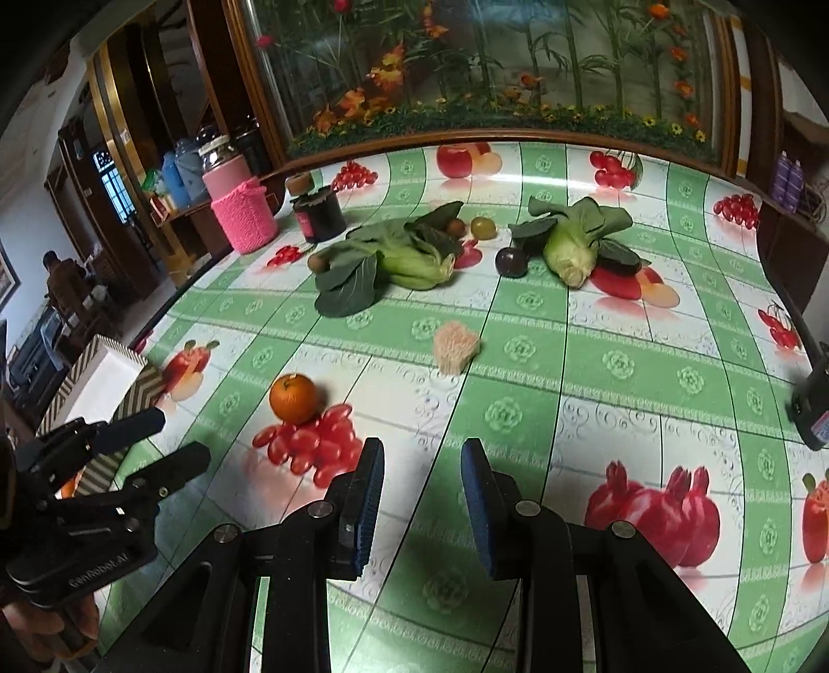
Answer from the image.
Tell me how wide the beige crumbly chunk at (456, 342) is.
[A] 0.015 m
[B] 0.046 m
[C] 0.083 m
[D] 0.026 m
D
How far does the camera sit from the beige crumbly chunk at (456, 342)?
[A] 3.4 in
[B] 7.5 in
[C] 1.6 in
B
